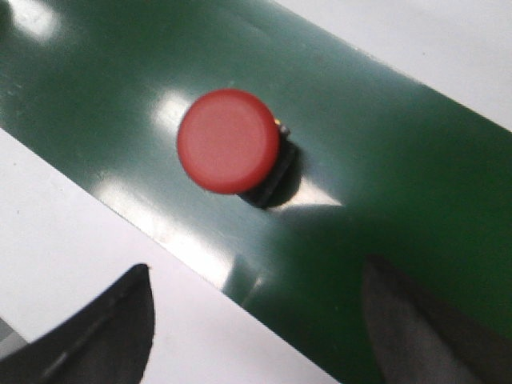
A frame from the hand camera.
tcp to the red button at (228, 135) along the approach axis, how far
Give it in cm. Return JSON.

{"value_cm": 4.1}

Up-down offset from the TCP line to the red button at (228, 135), per the wrist camera, in cm? Return JSON. Positive means down.

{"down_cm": -3.7}

How far left or right should I steer the arm to line up with the red button at (228, 135), in cm? Return JSON. Use signs: + is right.

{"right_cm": -1.2}

